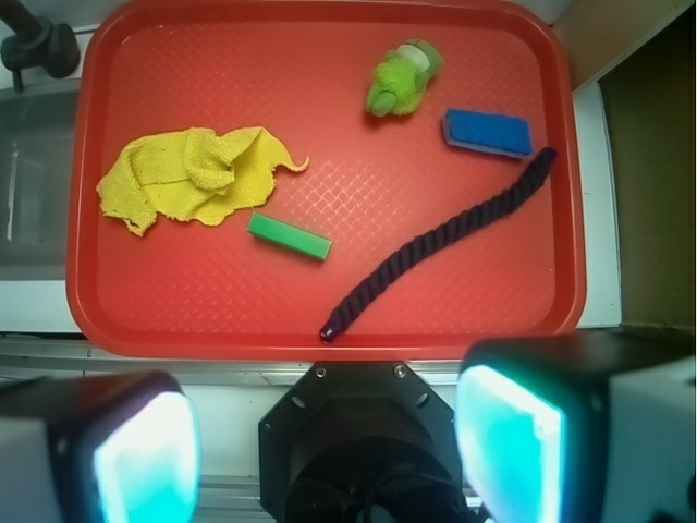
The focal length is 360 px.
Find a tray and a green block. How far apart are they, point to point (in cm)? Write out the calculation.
Tray: at (196, 317), depth ≈ 28.0 cm
Green block: at (289, 238), depth ≈ 25.9 cm
Gap across the image ≈ 9.7 cm
Depth gap = 28.0 − 25.9 = 2.1 cm
Total distance = √(gap across the image² + depth gap²) = √(9.7² + 2.1²) = 9.9 cm
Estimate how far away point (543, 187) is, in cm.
29.2
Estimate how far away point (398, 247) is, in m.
0.286
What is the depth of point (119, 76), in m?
0.287
